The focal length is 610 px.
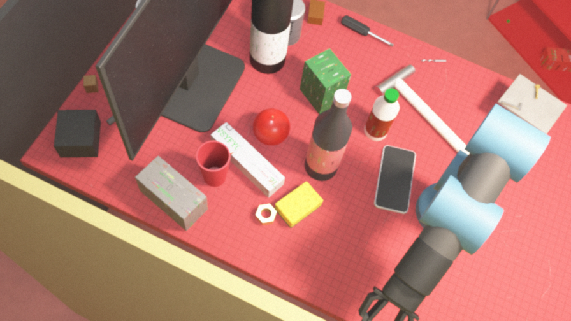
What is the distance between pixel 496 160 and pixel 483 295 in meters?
0.41

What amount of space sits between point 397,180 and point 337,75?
270mm

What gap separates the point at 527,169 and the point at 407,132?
47.4 cm

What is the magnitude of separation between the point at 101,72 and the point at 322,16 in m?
0.72

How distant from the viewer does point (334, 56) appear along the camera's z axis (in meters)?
1.35

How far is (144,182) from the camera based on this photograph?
1.23 m

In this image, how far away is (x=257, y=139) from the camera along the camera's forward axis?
134.6cm

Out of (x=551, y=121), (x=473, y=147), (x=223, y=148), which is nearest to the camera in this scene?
(x=473, y=147)

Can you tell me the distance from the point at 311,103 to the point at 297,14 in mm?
207

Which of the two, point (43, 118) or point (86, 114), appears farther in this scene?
point (43, 118)

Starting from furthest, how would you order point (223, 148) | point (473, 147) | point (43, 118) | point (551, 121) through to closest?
point (43, 118)
point (551, 121)
point (223, 148)
point (473, 147)

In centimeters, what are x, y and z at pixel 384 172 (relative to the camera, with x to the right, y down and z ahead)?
(22.2, 2.6, 136.2)

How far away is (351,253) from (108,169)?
0.56m

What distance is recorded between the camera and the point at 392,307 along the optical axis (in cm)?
124.2

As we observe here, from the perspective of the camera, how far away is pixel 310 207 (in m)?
1.28

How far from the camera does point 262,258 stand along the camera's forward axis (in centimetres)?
126.4

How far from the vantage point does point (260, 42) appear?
4.440ft

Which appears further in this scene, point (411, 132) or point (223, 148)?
point (411, 132)

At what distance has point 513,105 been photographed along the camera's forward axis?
1.35 m

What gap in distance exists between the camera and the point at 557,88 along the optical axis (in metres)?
2.65

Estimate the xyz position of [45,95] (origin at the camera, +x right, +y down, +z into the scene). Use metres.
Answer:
(-0.602, -0.162, 1.522)

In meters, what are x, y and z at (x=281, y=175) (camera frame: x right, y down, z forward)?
(-0.009, 0.032, 1.304)
